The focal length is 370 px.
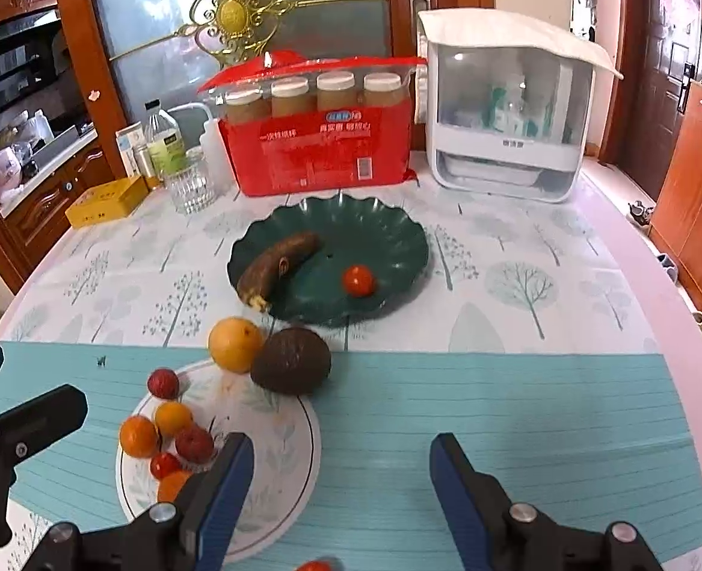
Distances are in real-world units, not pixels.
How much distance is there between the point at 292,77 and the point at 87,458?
1.815ft

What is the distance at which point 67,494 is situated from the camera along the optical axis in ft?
0.79

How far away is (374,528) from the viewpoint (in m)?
0.23

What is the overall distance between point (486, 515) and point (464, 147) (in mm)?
532

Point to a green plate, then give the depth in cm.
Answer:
[388, 237], 47.4 cm

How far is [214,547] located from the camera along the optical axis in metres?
0.07

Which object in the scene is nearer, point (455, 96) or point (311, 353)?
point (311, 353)

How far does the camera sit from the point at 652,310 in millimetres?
367

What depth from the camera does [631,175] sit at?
2.30 metres

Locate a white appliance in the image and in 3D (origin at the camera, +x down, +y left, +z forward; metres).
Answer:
[512,104], at (-0.282, -0.240, 0.471)

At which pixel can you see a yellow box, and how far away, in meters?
[107,200], 0.614 meters

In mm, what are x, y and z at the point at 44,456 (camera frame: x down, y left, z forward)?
(175, 347, 270)

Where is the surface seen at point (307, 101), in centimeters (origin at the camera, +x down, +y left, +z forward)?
(-27.5, 6.1, 49.4)

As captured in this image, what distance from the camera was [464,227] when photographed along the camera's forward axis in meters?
0.50

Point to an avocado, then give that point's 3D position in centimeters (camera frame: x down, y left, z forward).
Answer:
[290,360], at (6.0, 4.9, 29.1)

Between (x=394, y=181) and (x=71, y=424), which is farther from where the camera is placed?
(x=394, y=181)

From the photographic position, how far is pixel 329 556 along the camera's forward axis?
215 mm

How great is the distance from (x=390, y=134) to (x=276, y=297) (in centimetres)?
31.0

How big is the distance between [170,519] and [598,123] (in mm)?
3552

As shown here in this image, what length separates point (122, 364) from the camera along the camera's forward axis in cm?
36.3

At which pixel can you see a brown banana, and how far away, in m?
(277, 267), 0.407 m

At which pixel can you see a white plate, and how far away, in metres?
[280,471], 0.269 metres

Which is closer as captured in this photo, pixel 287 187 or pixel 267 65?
pixel 267 65
